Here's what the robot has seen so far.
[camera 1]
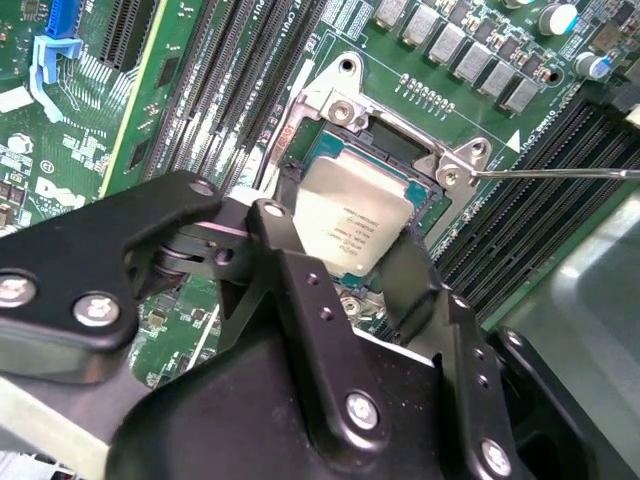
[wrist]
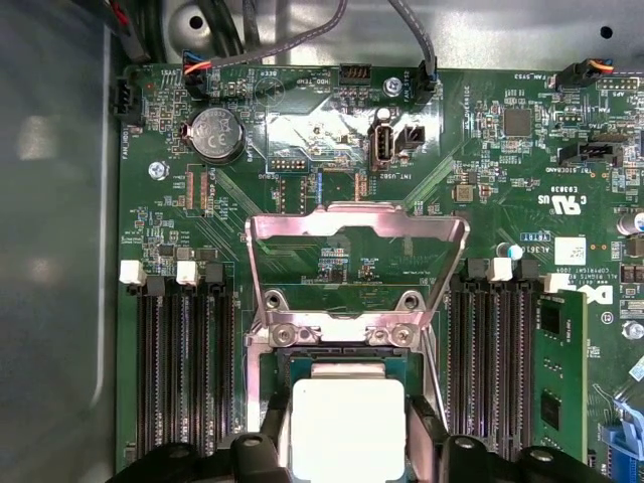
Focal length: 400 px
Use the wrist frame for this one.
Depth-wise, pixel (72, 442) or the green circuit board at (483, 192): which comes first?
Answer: pixel (72, 442)
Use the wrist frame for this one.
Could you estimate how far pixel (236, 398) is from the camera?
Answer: 15.9 centimetres
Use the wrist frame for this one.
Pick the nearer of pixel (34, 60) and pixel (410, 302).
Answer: pixel (34, 60)
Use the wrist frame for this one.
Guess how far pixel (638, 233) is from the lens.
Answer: 16.2 centimetres
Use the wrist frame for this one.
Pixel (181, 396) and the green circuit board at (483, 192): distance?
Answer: 14.7 centimetres
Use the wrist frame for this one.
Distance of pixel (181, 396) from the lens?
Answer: 15.8 centimetres
